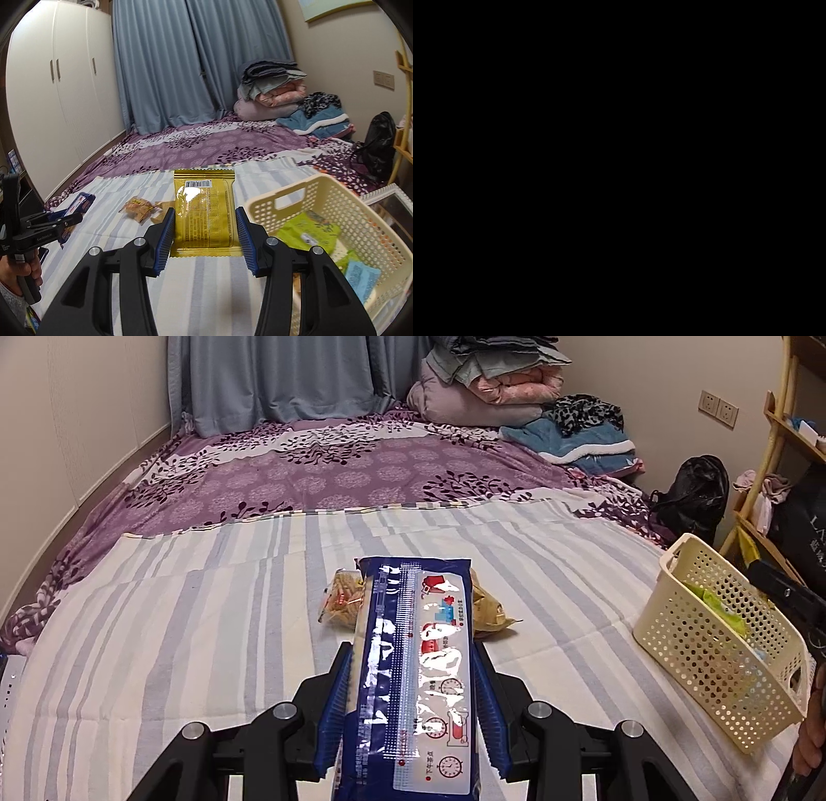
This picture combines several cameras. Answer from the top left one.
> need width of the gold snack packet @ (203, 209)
43 millimeters
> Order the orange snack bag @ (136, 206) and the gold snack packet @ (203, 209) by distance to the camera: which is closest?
the gold snack packet
